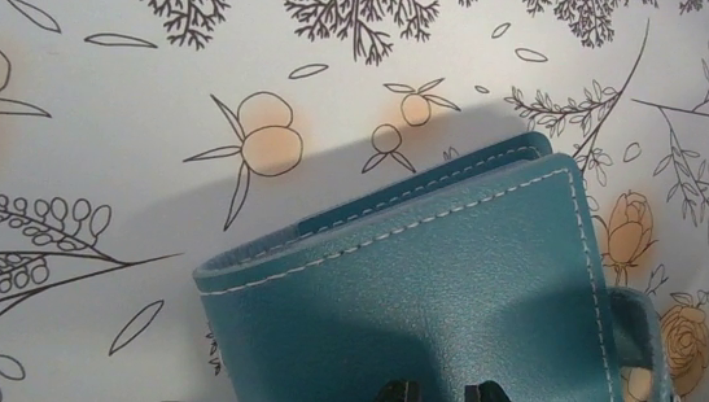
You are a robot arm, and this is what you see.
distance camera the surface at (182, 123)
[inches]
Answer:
approx. 3.9 inches
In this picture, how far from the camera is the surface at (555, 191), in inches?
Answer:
approx. 4.1 inches
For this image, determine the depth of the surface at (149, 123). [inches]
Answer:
approx. 3.8 inches
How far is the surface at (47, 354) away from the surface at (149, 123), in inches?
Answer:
approx. 1.5 inches
